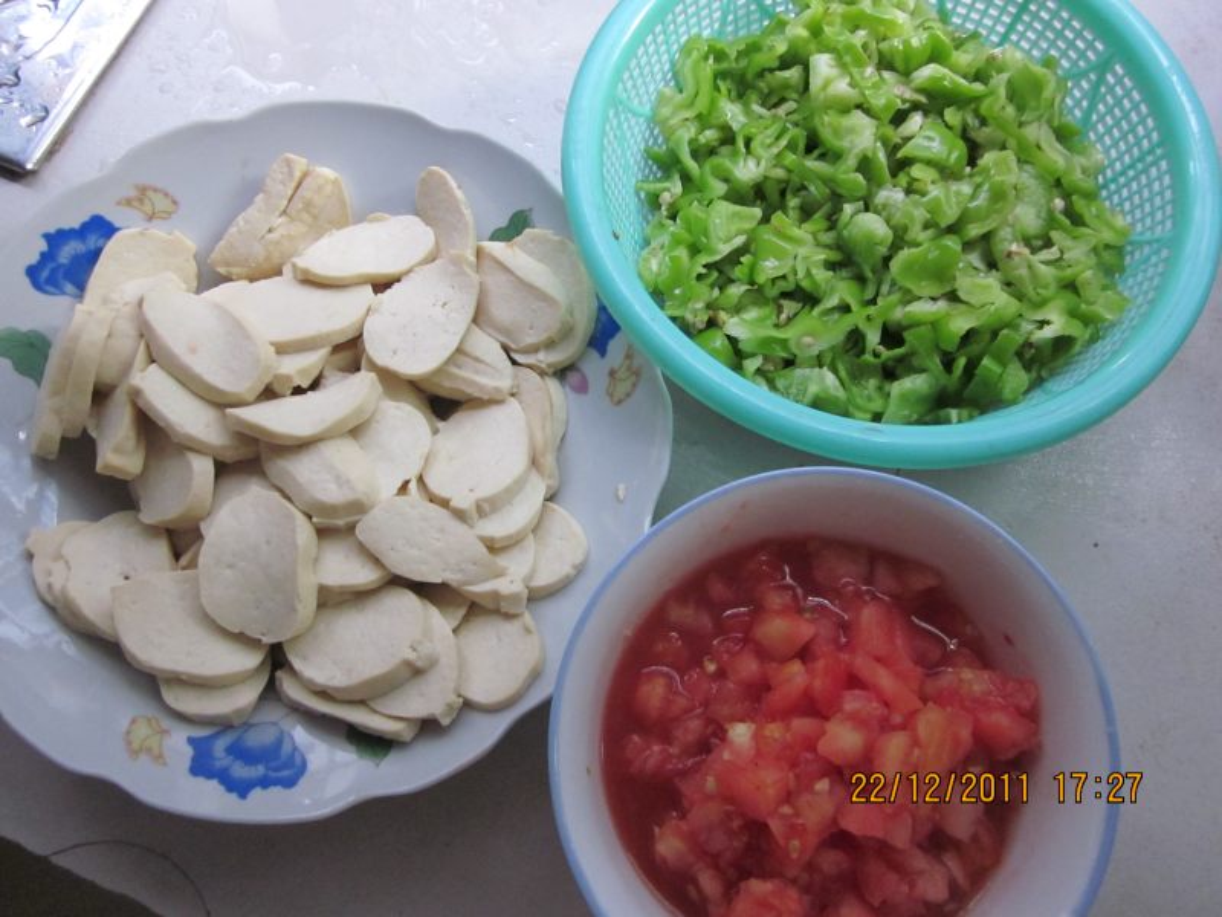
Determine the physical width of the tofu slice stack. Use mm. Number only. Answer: 192
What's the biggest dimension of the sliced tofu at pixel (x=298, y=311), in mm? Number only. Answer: 56
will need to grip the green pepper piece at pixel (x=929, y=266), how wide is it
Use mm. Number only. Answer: 18
